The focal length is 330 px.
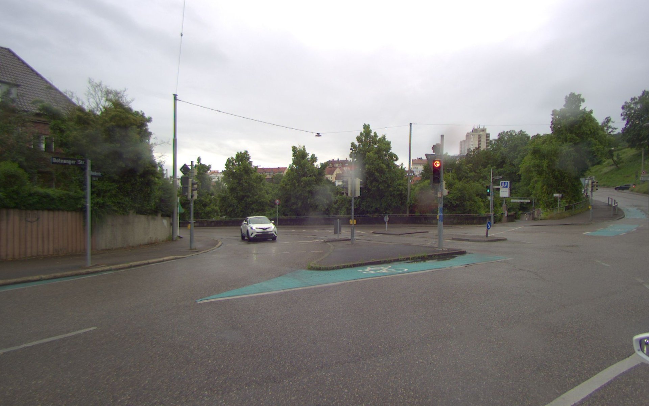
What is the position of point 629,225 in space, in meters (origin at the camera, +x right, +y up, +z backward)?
(18.48, -1.16, -20.31)

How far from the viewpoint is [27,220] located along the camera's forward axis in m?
11.3

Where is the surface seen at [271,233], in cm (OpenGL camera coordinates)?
(-340, -166, -2043)

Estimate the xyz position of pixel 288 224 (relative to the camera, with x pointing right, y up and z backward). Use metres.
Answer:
(-4.35, -2.04, -37.32)

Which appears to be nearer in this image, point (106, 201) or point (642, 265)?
point (642, 265)

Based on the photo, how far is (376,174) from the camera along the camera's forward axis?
33.5 metres

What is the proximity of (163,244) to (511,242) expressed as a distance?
626 inches

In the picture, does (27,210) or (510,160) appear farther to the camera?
(510,160)

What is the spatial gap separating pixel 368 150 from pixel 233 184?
66.8 feet

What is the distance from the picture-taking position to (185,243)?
1671 cm

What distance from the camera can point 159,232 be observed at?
19197 mm

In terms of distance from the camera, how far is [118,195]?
47.5ft

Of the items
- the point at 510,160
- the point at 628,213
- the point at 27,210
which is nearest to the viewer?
the point at 27,210

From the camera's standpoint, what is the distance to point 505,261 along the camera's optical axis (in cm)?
938

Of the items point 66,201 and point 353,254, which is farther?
point 66,201

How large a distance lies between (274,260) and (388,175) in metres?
25.3

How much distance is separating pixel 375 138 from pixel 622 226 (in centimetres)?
2159

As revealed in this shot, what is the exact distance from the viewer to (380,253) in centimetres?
1039

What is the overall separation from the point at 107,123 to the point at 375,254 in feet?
37.1

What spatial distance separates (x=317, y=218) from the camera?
37.9m

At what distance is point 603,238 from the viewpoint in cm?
1442

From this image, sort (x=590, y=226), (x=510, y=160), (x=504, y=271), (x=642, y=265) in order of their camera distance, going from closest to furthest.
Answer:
(x=504, y=271), (x=642, y=265), (x=590, y=226), (x=510, y=160)

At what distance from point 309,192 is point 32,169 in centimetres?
2536
